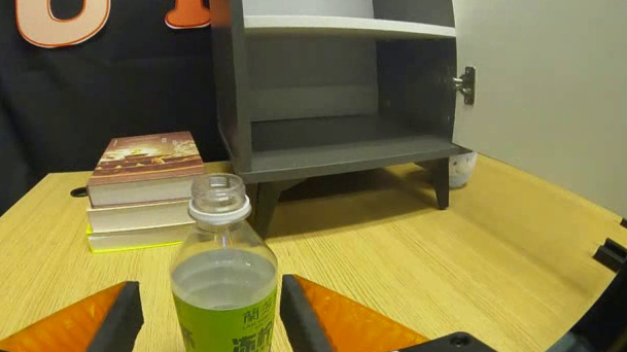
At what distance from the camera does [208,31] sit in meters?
0.69

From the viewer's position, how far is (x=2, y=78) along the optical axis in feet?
1.79

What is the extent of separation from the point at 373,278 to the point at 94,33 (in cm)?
83.3

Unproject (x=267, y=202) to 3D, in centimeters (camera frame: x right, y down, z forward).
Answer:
(-6.5, 4.3, 47.1)

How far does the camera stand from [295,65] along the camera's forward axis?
0.63 meters

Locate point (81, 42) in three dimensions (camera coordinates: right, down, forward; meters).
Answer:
(-0.550, -0.372, 0.594)

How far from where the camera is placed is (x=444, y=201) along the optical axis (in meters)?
0.58

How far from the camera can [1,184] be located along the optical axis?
648 mm

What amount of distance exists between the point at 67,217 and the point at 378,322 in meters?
0.60

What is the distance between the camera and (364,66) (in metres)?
0.69

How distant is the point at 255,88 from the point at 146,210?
0.35 m

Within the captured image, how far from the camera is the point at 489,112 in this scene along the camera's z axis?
1.422 feet

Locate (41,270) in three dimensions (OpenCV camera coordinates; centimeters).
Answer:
(-36.6, 17.3, 33.4)

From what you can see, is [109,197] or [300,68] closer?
[109,197]

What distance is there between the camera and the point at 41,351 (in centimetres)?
6.5

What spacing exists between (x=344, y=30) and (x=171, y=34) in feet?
1.58

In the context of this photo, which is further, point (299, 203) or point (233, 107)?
point (299, 203)

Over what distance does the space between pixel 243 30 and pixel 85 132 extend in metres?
0.62

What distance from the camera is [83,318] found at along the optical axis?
92 millimetres

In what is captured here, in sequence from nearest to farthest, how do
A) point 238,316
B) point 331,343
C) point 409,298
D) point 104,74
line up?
point 331,343 < point 238,316 < point 409,298 < point 104,74

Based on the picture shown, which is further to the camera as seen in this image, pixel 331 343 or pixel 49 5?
pixel 49 5

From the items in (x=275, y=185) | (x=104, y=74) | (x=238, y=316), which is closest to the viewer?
(x=238, y=316)

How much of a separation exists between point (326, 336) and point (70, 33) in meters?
0.88
